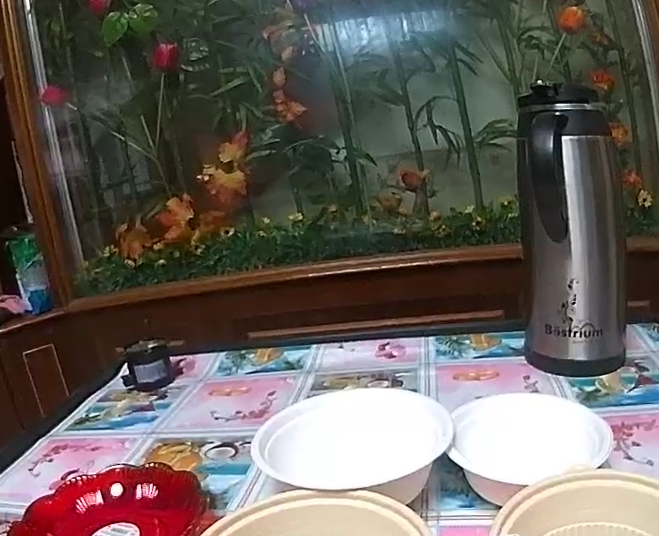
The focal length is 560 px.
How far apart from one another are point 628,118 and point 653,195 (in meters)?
0.208

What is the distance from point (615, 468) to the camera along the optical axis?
38.4 centimetres

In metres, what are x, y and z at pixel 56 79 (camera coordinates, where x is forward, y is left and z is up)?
(1.470, 0.772, 0.600)

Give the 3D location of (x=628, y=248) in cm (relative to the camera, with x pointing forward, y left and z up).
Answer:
(130.2, -77.0, 8.5)

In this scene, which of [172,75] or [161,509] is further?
[172,75]

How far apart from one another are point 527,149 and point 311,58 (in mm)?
955

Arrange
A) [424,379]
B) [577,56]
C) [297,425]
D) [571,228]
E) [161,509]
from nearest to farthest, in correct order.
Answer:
[161,509] < [297,425] < [571,228] < [424,379] < [577,56]

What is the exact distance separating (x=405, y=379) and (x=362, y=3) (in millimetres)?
1084

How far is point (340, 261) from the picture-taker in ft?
4.653

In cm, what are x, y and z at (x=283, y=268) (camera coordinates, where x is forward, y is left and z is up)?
(144.8, 11.9, -0.2)

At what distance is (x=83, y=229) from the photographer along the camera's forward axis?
1.560m

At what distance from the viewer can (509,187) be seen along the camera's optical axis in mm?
1410

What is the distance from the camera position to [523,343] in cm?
67.1

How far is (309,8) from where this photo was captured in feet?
4.408

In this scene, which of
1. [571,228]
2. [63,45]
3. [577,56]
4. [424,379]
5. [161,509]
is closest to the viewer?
[161,509]

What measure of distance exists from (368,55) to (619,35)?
2.252 ft

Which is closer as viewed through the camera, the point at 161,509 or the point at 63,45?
the point at 161,509

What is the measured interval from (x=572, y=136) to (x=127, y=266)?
51.60 inches

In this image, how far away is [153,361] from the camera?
2.233ft

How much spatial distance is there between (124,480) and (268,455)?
0.431ft

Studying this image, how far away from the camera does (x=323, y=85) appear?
4.565 feet

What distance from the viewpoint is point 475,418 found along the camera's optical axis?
0.421m
